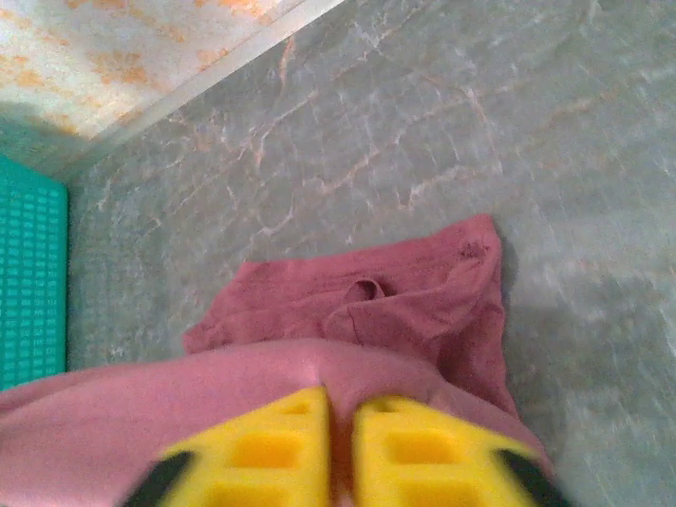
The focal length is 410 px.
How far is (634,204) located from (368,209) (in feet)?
0.459

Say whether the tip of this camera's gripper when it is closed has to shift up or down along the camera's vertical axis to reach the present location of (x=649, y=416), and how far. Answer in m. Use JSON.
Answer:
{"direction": "down", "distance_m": 0.037}

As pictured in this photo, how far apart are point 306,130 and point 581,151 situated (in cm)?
17.7

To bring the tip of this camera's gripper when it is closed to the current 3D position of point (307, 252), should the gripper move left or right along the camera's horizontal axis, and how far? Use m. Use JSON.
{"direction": "left", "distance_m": 0.024}

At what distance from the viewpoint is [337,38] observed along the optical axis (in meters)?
0.289

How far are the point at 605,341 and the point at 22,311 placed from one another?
51.5cm

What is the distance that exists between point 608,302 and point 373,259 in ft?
0.403

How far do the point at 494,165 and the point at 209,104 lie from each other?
10.18 inches

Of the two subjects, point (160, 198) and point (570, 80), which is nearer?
point (570, 80)

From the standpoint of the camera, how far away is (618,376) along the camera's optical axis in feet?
0.601

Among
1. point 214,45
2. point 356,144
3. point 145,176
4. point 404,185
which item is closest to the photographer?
point 404,185

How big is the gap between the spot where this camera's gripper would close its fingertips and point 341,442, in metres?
0.012

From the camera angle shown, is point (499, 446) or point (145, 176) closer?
point (499, 446)

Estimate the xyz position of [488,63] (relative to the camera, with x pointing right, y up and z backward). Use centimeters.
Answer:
(8.1, 10.4, -22.8)

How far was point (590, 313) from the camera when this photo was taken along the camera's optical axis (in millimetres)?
191

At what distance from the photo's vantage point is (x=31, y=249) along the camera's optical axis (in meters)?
0.444

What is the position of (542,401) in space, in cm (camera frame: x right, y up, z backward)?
(9.7, -7.4, -19.9)

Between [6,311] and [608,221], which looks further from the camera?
[6,311]

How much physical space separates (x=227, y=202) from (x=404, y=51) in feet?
0.582

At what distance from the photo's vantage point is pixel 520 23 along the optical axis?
0.221m

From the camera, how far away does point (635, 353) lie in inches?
7.11

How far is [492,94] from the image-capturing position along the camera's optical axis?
0.740 feet

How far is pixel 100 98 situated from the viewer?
42.6 centimetres

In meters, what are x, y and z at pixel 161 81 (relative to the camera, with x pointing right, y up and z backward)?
(-0.181, 0.168, -0.410)

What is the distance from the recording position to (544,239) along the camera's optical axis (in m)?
0.205

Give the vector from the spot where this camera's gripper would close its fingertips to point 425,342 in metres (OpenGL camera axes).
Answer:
(0.041, -0.011, -0.112)

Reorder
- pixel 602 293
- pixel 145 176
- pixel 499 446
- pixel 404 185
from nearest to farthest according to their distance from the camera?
pixel 499 446 < pixel 602 293 < pixel 404 185 < pixel 145 176
